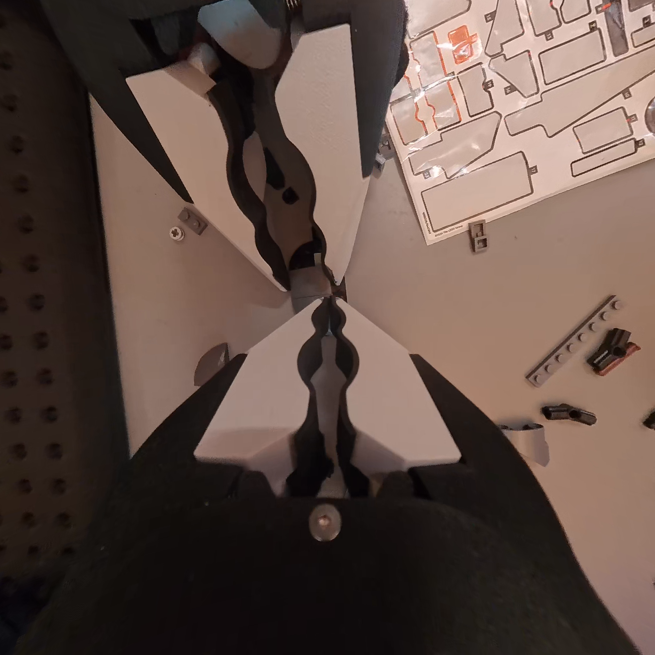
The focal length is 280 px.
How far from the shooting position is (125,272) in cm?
17.7

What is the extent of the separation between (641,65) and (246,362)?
24.4 centimetres

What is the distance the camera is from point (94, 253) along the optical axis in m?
0.171

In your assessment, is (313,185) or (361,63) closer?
(361,63)

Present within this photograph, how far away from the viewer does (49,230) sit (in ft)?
0.519

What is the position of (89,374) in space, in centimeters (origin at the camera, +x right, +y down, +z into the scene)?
(-14.1, 2.8, 16.7)

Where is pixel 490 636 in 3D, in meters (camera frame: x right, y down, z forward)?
(0.022, 0.042, 0.038)

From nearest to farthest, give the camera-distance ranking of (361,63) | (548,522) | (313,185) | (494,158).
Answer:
(548,522)
(361,63)
(313,185)
(494,158)

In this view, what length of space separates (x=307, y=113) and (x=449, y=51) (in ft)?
0.402

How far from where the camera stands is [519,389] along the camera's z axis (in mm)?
163

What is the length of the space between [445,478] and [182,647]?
0.051m

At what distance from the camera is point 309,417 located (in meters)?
0.073

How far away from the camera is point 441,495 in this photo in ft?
0.186

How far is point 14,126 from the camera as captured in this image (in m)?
0.154

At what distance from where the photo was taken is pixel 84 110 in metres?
0.168

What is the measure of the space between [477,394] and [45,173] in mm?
275

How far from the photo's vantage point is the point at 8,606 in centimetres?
16.9

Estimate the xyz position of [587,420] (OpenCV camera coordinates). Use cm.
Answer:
(14.3, 5.1, 15.3)

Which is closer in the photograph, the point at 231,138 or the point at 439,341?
the point at 231,138

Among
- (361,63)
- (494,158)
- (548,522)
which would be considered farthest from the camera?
(494,158)

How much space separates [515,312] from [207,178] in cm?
16.9

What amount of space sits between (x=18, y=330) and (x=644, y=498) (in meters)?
0.372
